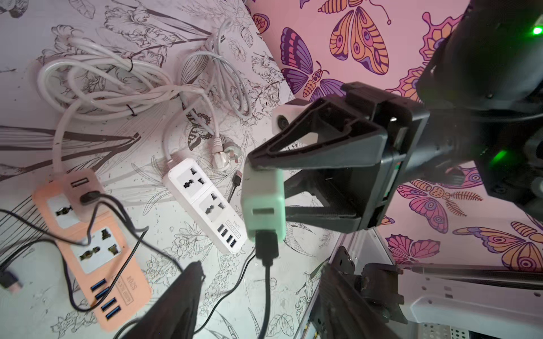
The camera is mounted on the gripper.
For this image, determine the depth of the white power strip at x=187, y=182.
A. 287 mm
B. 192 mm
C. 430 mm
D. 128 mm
A
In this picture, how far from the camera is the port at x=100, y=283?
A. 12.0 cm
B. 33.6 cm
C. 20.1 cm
C
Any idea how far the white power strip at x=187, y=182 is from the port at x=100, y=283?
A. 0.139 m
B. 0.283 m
A
